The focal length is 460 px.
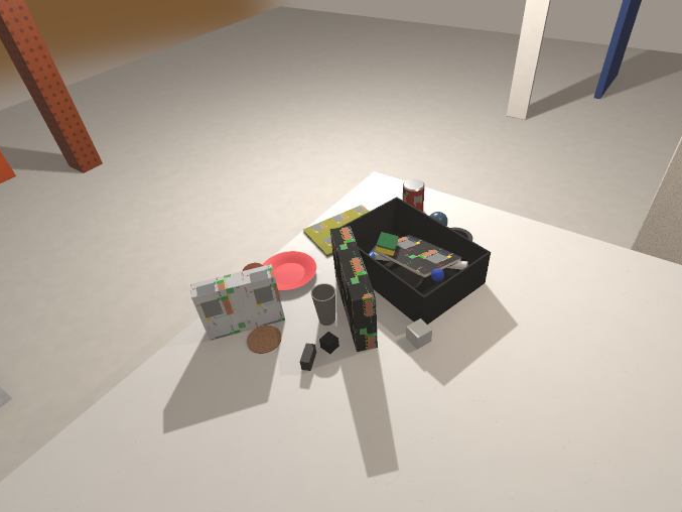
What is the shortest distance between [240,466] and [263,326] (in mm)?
391

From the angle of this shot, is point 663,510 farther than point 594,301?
No

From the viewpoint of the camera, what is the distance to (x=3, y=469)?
1.660 m

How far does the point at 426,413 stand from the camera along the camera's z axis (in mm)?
1033

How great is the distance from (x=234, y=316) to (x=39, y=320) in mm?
1548

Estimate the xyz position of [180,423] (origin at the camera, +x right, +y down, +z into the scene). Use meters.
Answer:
(-0.375, 0.394, 1.065)

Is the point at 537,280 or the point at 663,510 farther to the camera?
the point at 537,280

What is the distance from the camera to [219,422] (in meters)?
1.059

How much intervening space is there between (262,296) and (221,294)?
107 mm

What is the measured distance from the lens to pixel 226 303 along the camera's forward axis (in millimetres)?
1184

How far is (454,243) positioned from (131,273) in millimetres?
1809

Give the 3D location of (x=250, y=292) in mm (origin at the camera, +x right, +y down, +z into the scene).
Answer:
(-234, 96, 1184)

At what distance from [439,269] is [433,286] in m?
0.119

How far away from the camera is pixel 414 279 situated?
4.453 ft

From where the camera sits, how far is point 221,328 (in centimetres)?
123.2

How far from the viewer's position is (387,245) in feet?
4.396

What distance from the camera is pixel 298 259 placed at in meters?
1.464

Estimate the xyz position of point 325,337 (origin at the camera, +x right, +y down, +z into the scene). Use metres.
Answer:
(-0.039, 0.212, 1.182)

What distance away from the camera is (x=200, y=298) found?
1150mm

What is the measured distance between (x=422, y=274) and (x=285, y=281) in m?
0.424
